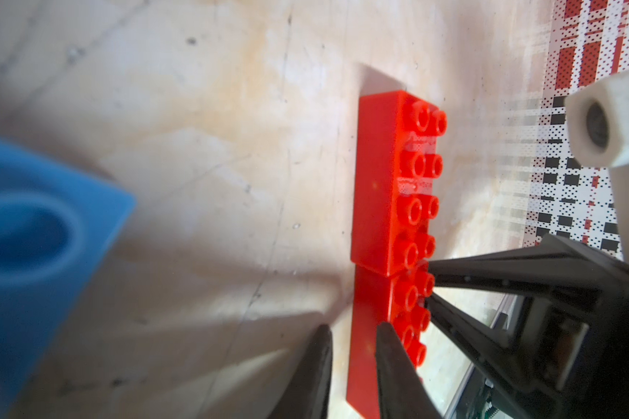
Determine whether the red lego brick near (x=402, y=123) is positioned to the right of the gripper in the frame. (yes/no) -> Yes
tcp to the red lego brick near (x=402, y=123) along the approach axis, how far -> 23 millimetres
